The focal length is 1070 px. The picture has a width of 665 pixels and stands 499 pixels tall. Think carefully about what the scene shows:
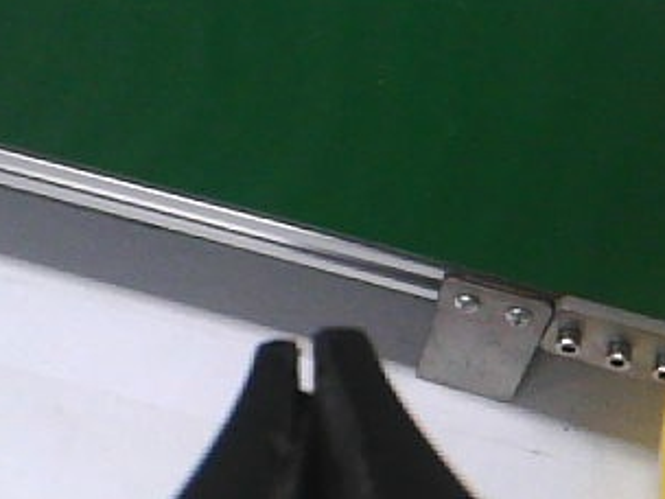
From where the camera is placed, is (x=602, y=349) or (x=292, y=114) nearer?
(x=602, y=349)

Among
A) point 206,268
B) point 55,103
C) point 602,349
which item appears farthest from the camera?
point 206,268

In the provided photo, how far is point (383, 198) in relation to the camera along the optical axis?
1.105 ft

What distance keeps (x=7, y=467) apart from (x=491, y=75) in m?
0.207

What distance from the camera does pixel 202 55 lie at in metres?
0.363

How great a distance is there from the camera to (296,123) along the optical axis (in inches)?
13.78

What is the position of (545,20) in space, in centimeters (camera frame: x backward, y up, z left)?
(-37.8, 8.2, -7.6)

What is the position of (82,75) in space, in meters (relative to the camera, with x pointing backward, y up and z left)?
(-0.355, 0.058, 0.084)

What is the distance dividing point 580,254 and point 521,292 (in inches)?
0.91

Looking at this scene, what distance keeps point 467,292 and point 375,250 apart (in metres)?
0.030

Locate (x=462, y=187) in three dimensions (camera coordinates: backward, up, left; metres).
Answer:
(-0.340, 0.020, -0.041)

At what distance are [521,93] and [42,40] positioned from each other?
0.165 metres

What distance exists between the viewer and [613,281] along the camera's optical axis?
32.5 cm

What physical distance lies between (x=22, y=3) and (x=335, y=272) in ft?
0.487

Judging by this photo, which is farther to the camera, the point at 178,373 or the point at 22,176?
the point at 178,373

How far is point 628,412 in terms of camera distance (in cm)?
38.0

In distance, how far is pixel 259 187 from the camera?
0.337 m

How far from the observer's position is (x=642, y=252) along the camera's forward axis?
330mm

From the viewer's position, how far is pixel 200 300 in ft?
1.301

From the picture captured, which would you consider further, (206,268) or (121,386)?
(206,268)

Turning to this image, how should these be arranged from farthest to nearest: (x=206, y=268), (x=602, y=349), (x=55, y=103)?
(x=206, y=268), (x=55, y=103), (x=602, y=349)

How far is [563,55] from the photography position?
370 millimetres

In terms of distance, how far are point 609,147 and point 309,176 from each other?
0.099 m
